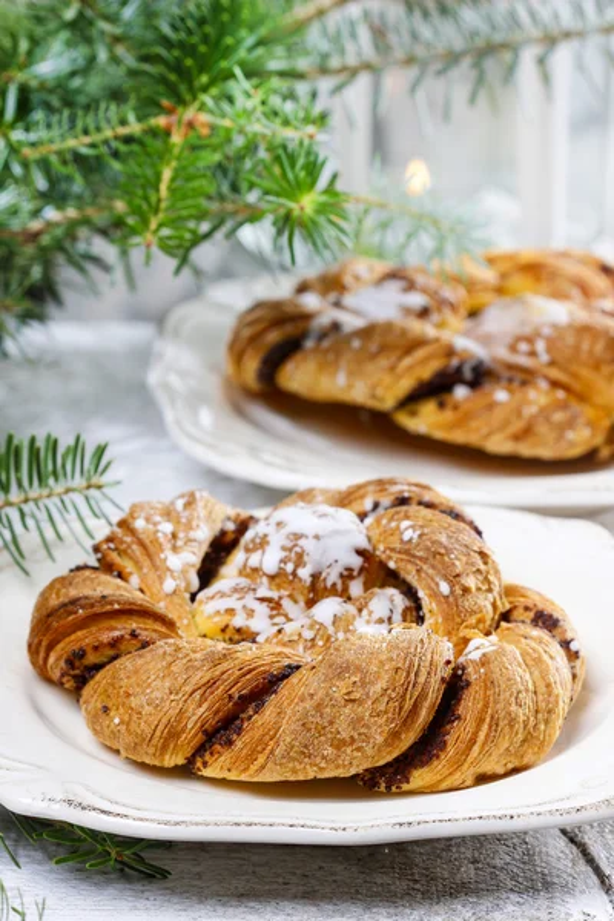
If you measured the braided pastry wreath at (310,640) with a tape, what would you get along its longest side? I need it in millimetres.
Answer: 164 mm.
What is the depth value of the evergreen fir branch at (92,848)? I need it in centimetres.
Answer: 52.9 cm.
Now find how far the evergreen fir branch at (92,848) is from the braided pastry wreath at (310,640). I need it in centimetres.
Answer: 8.8 cm.
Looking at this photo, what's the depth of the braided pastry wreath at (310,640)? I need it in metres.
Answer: 0.553 m.
